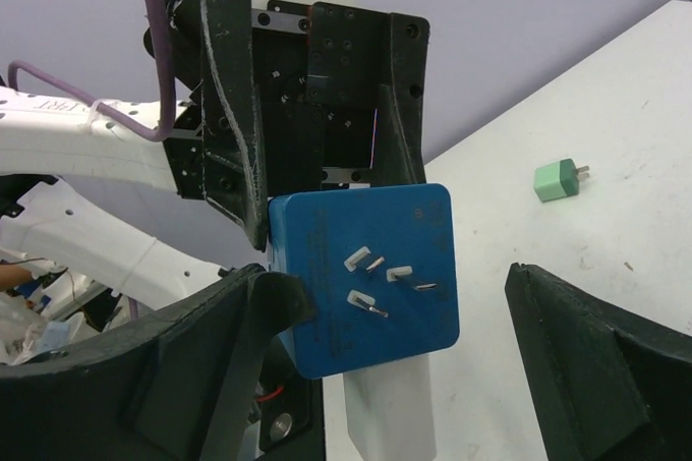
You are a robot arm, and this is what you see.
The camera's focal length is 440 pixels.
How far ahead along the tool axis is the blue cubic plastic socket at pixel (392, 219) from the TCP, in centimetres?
1.2 cm

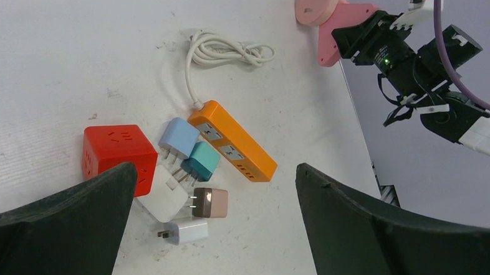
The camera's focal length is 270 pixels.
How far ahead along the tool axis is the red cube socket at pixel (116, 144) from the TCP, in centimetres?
8.2 cm

